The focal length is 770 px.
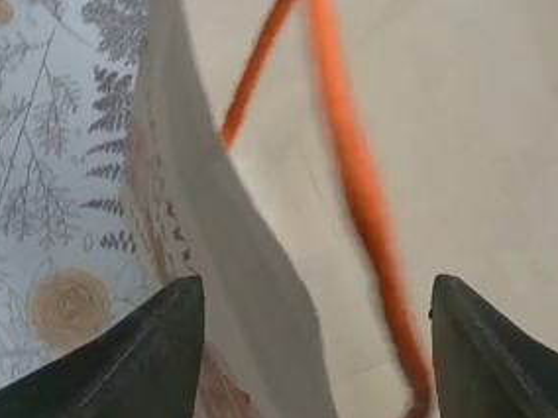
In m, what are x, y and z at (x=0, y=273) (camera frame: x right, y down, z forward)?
(-0.141, 0.033, 0.401)

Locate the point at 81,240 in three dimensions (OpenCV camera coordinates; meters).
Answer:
(-0.104, 0.017, 0.416)

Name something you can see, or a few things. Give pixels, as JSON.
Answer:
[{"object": "orange handle", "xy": [352, 167]}]

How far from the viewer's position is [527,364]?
0.097 m

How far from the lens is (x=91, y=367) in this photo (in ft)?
0.322

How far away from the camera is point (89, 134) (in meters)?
0.434

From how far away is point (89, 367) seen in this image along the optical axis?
0.098m

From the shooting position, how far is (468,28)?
0.250 m

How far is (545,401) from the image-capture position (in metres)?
0.084

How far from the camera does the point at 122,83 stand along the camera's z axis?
0.447 m

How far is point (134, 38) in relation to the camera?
1.501 feet
